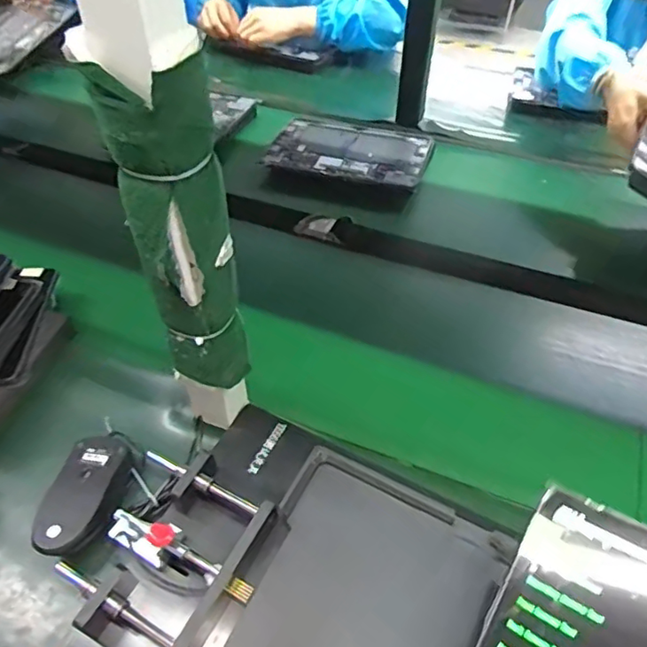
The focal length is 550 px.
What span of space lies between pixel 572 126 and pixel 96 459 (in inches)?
40.84

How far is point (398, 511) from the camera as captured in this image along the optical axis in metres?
0.479

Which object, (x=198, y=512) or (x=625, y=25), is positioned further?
(x=625, y=25)

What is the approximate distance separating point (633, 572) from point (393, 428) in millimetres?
357

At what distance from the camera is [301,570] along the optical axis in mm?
469

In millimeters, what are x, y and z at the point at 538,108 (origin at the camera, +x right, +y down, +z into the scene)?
(426, -426, 1094)

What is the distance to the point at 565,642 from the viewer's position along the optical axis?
29.7 centimetres

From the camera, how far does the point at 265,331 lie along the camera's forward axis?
0.597 m

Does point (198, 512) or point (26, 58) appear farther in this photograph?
point (26, 58)

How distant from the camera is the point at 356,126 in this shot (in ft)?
3.258

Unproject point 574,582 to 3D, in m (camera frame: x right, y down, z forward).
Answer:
(0.141, 0.145, 0.309)

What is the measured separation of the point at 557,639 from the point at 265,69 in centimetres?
125.2

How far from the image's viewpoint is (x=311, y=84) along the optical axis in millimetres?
1305

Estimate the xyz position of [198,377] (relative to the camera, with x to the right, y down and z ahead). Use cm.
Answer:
(-10.9, 4.6, 47.8)

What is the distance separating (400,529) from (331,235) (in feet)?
1.466

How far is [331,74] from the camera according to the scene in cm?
130.1

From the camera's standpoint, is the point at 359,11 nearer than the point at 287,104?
Yes

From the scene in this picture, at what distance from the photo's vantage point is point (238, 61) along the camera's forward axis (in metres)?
1.248

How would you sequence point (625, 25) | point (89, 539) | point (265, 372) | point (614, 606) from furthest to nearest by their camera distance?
1. point (625, 25)
2. point (265, 372)
3. point (89, 539)
4. point (614, 606)

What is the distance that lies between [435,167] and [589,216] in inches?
9.73

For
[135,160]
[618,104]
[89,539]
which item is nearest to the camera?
[135,160]

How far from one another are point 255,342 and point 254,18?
906mm

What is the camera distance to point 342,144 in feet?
3.058
